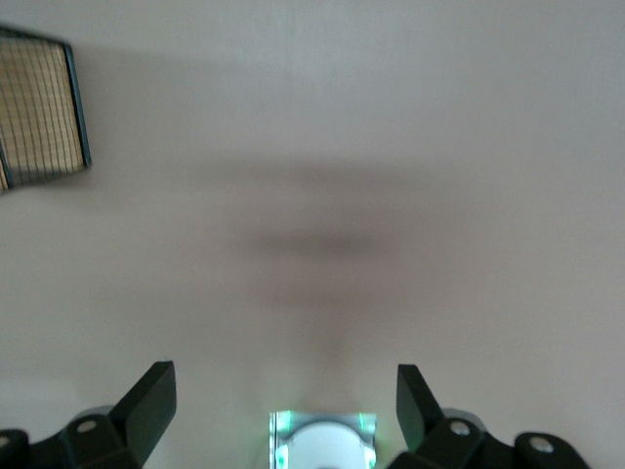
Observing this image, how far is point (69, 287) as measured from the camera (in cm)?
59.1

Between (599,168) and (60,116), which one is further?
(599,168)

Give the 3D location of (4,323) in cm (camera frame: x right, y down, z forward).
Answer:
(-50.8, 14.4, 61.2)

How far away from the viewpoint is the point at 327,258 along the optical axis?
576 mm

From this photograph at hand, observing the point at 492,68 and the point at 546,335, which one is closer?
the point at 492,68

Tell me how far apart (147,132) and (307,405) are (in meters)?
0.52

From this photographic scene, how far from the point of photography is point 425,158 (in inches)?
20.61

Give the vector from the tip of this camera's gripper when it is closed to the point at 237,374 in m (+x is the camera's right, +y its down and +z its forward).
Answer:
(-0.123, 0.180, 0.487)

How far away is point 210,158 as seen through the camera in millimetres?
521

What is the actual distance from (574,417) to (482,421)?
0.17 m

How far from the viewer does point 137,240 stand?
1.849 feet

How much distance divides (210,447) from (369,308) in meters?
0.42

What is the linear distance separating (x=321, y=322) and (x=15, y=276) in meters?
0.48

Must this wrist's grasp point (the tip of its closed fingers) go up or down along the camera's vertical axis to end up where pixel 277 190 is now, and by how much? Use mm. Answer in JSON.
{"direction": "up", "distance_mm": 125}

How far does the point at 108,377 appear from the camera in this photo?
653 millimetres

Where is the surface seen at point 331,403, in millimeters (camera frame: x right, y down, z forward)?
(30, 299, 675)

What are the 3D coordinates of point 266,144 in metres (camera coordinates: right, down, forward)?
(-0.067, -0.125, 0.515)

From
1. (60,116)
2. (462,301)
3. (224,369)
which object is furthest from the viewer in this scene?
(224,369)

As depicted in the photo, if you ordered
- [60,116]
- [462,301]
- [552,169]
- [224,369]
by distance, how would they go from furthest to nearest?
[224,369] → [462,301] → [552,169] → [60,116]

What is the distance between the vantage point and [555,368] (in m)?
0.65

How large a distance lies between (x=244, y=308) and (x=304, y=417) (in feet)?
0.82

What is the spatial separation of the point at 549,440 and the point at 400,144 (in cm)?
46.0

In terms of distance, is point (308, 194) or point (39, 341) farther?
point (39, 341)

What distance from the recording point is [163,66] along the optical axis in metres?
0.48

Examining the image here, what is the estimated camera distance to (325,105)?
49.8 cm

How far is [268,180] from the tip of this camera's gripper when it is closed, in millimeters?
397

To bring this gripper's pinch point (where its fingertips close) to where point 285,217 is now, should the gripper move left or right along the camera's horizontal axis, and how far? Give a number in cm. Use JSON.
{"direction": "left", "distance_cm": 3.2}
